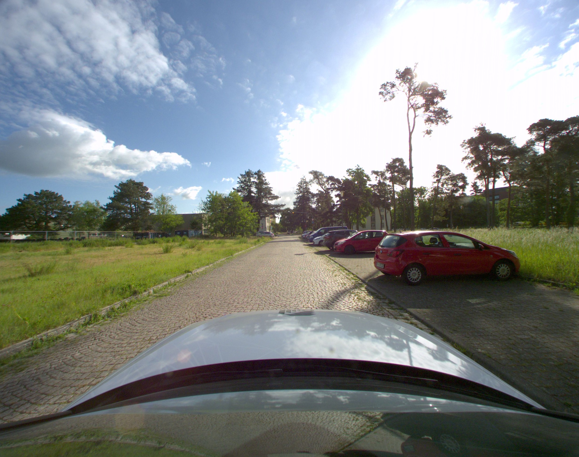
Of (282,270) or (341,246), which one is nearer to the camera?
(282,270)

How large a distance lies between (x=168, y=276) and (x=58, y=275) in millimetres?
4512

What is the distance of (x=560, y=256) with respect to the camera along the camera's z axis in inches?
239

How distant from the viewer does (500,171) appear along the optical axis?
42.2m

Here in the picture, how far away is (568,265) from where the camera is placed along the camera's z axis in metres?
5.51

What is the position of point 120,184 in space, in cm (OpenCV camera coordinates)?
(-5516, -1342, 6923)

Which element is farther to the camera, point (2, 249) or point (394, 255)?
point (2, 249)

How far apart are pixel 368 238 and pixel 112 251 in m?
21.1

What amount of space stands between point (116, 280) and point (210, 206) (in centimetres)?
4188

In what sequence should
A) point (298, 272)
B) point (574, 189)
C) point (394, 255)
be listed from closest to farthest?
point (394, 255), point (298, 272), point (574, 189)

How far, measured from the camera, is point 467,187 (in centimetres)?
6009

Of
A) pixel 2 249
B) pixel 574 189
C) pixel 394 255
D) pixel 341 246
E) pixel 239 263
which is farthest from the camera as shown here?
pixel 574 189

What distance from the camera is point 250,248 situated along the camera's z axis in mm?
20646

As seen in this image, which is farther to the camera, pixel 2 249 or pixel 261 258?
pixel 2 249

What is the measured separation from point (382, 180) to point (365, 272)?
7177 cm

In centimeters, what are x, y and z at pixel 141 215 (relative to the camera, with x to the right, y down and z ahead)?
(-4582, -335, 6518)

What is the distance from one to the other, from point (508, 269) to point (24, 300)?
12.2 meters

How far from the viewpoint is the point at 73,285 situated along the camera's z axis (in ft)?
20.8

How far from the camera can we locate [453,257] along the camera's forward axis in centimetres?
602

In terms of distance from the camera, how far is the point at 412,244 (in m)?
6.15

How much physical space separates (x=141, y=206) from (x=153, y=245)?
176 ft

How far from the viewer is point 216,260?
11.6 m

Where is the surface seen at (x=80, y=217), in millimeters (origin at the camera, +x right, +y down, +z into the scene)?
(-68743, -3213, 69849)
